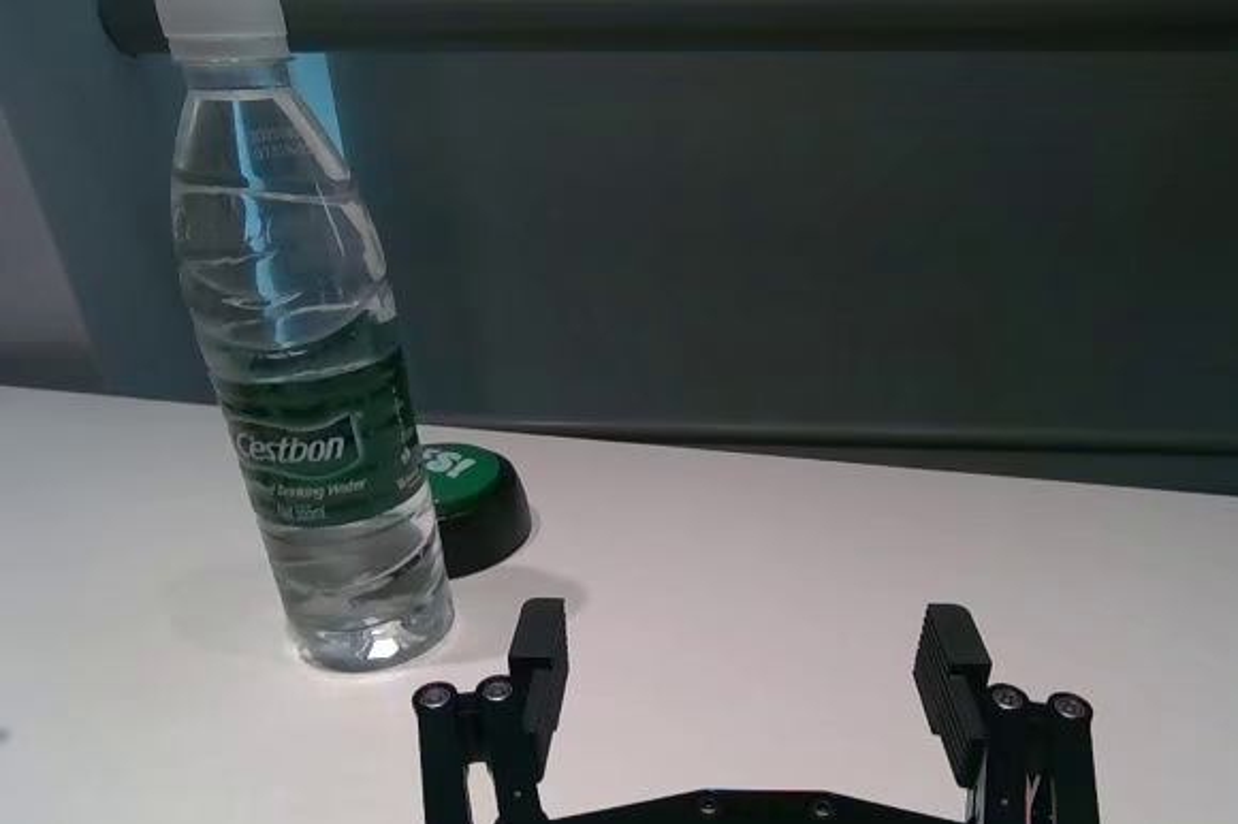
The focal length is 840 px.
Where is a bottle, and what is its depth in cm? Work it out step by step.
Position in the image: (278, 244)
Opposite edges: (202, 355), (392, 295)
Span in the image = √((392 − 202)² + (355 − 295)²) = 199 px
True span ≈ 6.2 cm
Distance from the camera = focal length × true span / span in the image = 840 × 6.2 / 199 = 26.2 cm
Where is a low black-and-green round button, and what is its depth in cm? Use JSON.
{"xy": [481, 506], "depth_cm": 37.5}
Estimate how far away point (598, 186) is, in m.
0.79
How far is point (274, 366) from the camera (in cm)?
25.9
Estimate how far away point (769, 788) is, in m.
0.27
